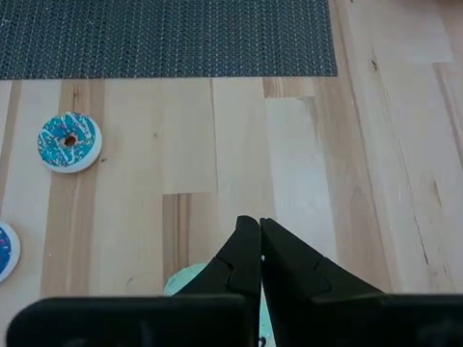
| the blue-iced donut at (69, 135) width, estimated | 4.6 centimeters. |
